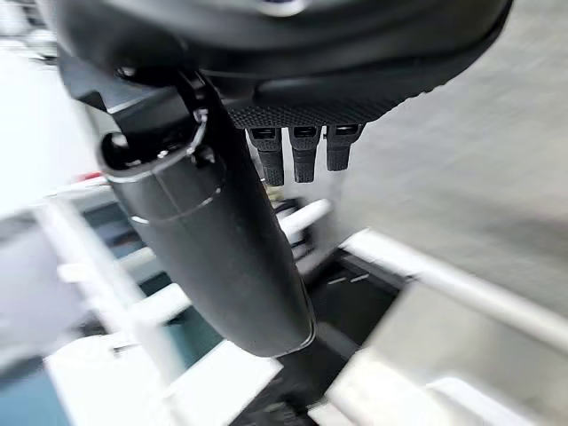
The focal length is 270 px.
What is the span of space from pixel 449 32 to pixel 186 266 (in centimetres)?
7.5

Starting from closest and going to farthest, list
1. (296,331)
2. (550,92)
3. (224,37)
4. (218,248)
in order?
(224,37), (218,248), (296,331), (550,92)

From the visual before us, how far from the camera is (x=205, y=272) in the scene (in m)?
0.070

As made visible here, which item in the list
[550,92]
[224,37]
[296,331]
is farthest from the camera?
[550,92]

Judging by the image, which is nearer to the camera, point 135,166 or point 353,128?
point 135,166

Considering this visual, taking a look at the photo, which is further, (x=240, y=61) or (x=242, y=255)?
(x=242, y=255)

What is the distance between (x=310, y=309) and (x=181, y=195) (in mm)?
68

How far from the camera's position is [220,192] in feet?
0.199

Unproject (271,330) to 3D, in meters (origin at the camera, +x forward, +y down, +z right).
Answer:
(0.088, 0.036, -0.004)

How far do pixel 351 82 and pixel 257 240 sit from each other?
0.142 ft

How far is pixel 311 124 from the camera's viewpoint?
7.8cm

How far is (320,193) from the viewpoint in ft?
3.371

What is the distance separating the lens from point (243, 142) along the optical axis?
0.214 feet

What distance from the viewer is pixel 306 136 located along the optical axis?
12.7cm

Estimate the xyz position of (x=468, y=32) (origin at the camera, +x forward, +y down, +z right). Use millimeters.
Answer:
(49, -35, 34)

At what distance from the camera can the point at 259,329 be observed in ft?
0.283

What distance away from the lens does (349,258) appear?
78.4 centimetres

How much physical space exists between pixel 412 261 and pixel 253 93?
78.5cm

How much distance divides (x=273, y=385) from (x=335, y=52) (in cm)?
55.8

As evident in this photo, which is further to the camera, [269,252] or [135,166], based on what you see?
[269,252]

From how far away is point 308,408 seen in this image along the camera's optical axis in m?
0.459

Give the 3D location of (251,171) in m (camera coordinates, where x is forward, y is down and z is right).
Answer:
(0.067, -0.013, -0.008)

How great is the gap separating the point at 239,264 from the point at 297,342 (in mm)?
45
